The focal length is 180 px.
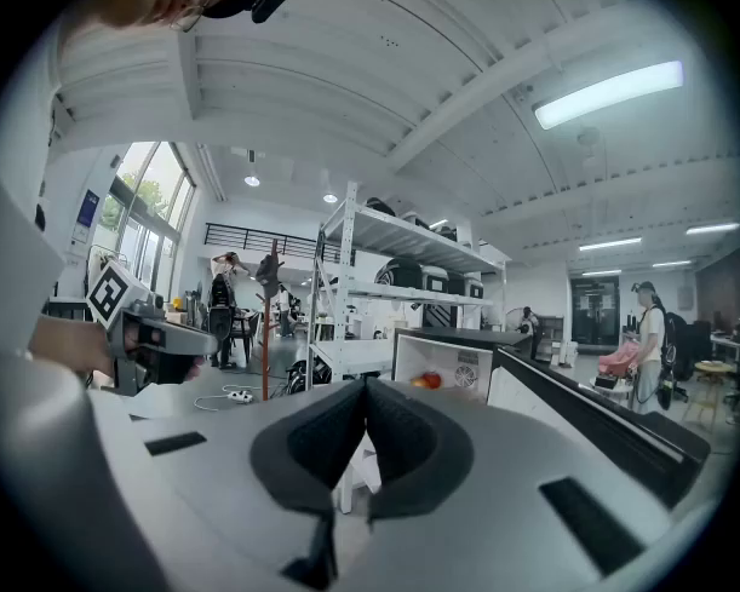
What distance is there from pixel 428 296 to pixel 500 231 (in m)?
2.961

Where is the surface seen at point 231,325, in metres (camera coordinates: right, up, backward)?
(-1.959, -0.426, -2.219)

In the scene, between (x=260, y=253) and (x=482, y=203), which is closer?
(x=482, y=203)

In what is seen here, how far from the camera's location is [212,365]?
2.046 m

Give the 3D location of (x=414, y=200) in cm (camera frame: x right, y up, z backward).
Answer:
(57.2, 121.0, -212.1)

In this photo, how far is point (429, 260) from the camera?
1.869 m

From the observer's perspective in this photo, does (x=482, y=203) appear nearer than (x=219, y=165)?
Yes

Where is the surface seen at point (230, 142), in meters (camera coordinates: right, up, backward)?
(-1.264, 1.394, -1.096)

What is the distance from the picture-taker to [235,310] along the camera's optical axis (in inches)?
88.46

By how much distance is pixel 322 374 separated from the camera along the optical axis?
1705 mm

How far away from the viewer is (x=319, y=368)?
168.5cm

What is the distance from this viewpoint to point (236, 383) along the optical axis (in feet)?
5.856

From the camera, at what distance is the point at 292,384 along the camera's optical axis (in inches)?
56.76

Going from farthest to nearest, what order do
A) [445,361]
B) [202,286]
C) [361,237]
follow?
[202,286]
[361,237]
[445,361]

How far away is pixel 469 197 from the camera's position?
2.211m

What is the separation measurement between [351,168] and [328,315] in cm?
218.7

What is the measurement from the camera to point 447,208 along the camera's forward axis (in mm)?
2296

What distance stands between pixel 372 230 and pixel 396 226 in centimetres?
18.8

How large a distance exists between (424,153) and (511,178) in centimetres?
114.3

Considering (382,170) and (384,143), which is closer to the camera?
(384,143)

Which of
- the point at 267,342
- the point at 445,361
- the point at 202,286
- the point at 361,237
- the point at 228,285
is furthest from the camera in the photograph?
the point at 202,286

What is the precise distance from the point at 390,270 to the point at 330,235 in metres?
0.529

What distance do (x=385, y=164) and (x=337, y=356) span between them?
193.1 cm
